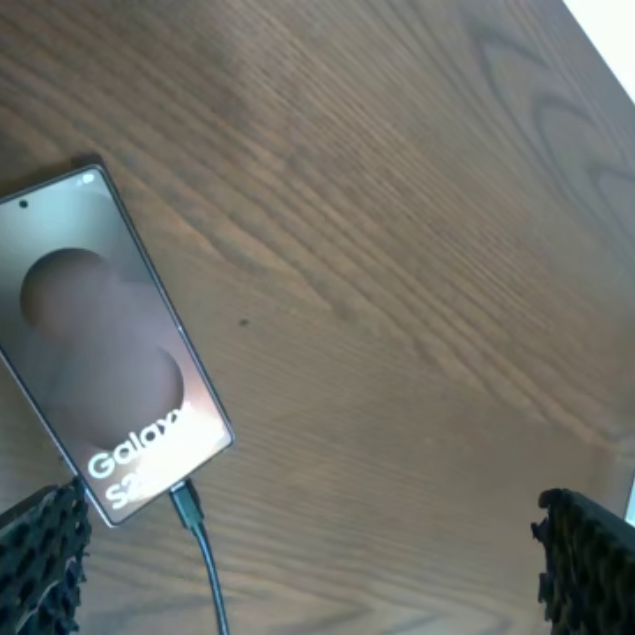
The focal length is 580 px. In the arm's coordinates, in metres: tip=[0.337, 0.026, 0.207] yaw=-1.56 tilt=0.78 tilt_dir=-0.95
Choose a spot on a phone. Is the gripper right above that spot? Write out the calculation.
Phone: pixel (78, 336)
Spot straight below the gripper: (36, 375)
Gap right in the image: about 0.018 m
Gap up in the image: about 0.018 m
Image right, in the arm's axes = (cos(yaw), sin(yaw)) = (cos(-1.56), sin(-1.56)) = (0.011, -1.000)
Image up, in the arm's axes = (-sin(yaw), cos(yaw)) = (1.000, 0.011)
Move = gap right * image right + gap up * image up = 0.018 * (0.011, -1.000) + 0.018 * (1.000, 0.011) = (0.018, -0.018) m
Goal = tip + move = (0.337, 0.026) + (0.018, -0.018) = (0.355, 0.008) m
Distance to move = sqrt(0.018^2 + (-0.018)^2) = 0.025 m
Lined up (within 0.02 m)? 0.025 >= 0.02, so no
